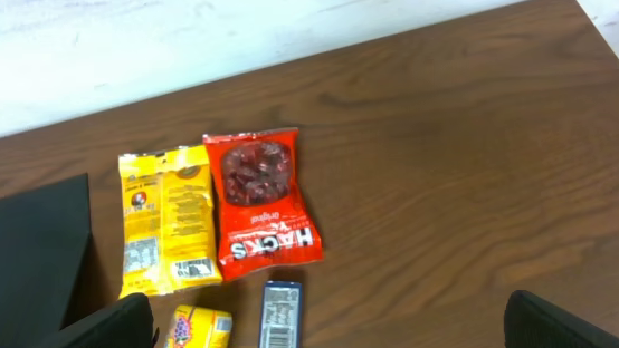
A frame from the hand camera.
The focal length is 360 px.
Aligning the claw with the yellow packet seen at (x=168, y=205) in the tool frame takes 0.17 meters to the left and 0.11 meters down.
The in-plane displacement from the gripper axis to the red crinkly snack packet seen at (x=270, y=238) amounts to 0.06 meters to the left and 0.14 meters down.
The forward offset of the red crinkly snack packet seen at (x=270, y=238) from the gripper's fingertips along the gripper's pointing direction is 0.26 meters.
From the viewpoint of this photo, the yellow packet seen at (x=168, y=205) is 0.40 meters away.
